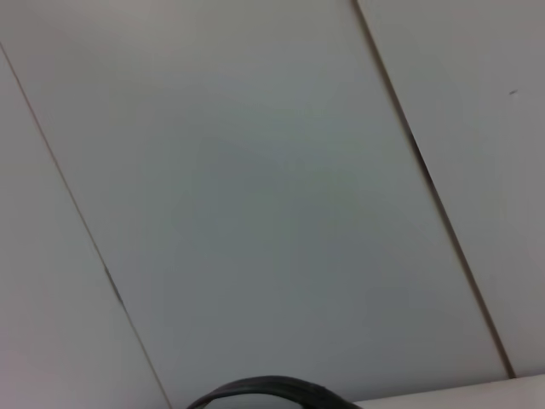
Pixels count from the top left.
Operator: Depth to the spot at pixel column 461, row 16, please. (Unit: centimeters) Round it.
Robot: ~40 cm
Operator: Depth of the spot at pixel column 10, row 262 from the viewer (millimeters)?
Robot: ~682 mm
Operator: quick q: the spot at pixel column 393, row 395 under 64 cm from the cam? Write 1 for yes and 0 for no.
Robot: 1
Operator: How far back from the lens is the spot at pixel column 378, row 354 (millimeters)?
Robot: ~502 mm
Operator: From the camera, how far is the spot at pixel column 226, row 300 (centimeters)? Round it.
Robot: ~56 cm
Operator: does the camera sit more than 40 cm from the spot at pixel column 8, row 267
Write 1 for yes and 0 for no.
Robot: 1
